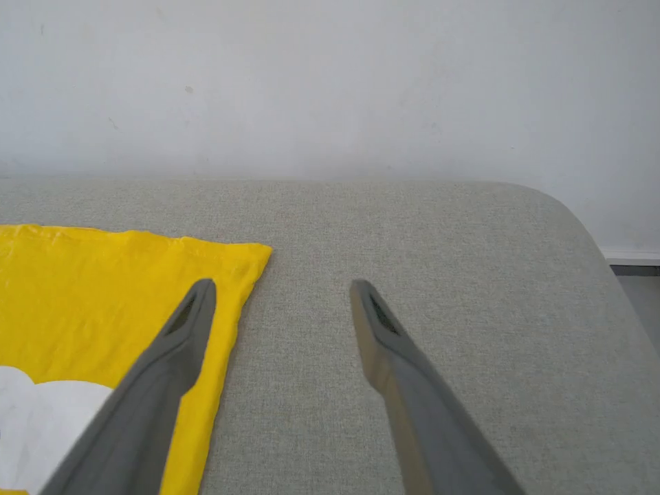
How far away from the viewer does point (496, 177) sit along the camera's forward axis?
0.508 metres

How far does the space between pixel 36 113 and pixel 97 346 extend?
14.96 inches

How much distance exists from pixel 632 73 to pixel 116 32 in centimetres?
56.3

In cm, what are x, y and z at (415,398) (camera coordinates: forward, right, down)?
(7.4, 1.8, 3.2)

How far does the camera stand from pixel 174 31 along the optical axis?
13.17 inches

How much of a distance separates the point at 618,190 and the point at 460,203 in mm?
348

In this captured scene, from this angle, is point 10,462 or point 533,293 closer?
point 10,462

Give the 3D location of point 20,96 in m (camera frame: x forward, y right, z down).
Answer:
(0.380, -0.401, -0.197)

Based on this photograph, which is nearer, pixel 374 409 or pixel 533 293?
pixel 374 409

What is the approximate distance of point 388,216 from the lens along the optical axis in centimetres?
33.3

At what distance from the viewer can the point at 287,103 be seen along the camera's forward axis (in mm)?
409

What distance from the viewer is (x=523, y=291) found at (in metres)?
0.296

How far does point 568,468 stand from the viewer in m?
0.224

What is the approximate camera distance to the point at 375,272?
0.293 meters

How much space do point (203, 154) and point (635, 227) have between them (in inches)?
27.58

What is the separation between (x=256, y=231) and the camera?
0.309 metres

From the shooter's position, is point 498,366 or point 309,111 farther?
point 309,111

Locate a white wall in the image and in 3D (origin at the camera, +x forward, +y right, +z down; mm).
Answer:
[287, 83], at (389, -49, -191)
